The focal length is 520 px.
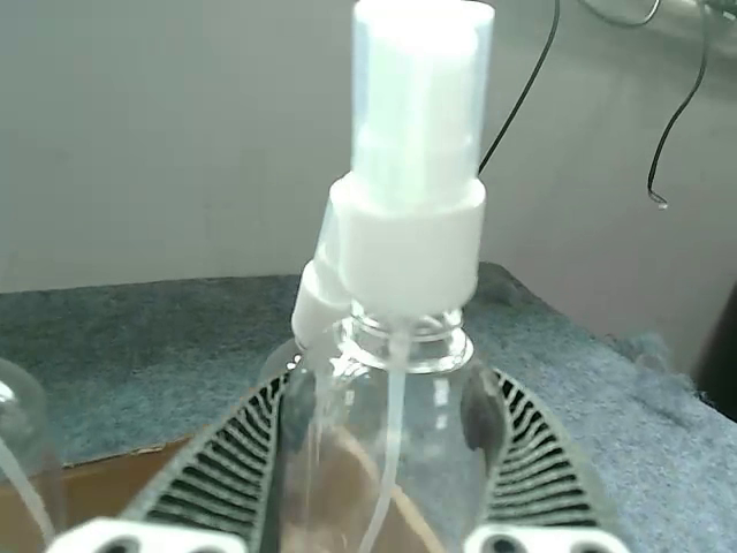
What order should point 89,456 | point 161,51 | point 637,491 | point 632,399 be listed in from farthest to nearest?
point 632,399 → point 161,51 → point 637,491 → point 89,456

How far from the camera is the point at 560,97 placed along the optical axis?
0.481 meters

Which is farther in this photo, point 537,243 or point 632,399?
point 537,243

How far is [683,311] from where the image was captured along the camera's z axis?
2.656 ft

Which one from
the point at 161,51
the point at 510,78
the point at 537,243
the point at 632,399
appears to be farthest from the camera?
the point at 537,243

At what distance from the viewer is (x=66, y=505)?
0.165m

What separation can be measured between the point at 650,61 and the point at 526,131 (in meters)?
0.156

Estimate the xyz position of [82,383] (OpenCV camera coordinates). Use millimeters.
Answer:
(-151, 53, 263)

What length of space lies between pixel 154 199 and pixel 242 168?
0.202 feet

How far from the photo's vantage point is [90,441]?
22.9cm

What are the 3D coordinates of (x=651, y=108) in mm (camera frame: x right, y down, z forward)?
(284, -178, 550)

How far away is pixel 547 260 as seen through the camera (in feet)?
1.903

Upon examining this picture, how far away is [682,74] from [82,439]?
0.620m

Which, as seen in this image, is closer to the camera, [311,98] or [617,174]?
[311,98]

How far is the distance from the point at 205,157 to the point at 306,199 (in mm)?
82

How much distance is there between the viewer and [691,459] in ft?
0.975

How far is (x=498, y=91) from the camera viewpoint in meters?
0.442

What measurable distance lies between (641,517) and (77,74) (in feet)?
1.242

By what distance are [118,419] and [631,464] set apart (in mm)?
265

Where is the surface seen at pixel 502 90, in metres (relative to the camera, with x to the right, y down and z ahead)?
(0.103, -0.159, 0.444)

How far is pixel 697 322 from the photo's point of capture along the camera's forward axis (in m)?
0.852

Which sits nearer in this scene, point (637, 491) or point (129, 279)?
point (637, 491)

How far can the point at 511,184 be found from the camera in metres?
0.502
